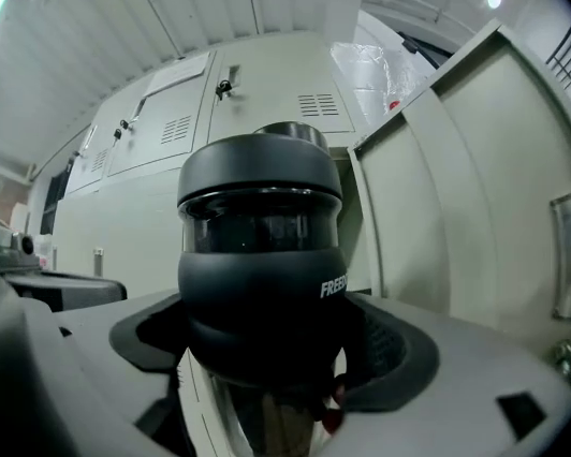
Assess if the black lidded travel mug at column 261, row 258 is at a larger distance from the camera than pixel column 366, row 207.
No

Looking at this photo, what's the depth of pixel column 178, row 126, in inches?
Roughly 10.1 in.

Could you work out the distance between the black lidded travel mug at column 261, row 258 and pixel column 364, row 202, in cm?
Around 20.8 cm.

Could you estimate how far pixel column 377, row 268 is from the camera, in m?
0.214 m.

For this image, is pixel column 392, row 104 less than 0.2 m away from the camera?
No

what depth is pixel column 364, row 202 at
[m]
It's about 0.228 m away.

